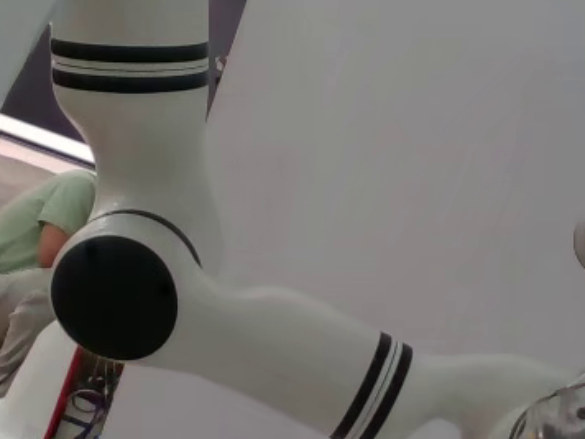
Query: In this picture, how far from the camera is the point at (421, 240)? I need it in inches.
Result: 29.8
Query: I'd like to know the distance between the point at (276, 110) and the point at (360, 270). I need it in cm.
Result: 14.1
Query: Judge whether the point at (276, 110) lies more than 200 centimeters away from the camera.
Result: no
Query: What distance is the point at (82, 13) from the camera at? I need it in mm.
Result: 417
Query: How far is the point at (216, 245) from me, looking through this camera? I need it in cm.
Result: 48.0
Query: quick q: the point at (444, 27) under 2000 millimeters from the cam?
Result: yes
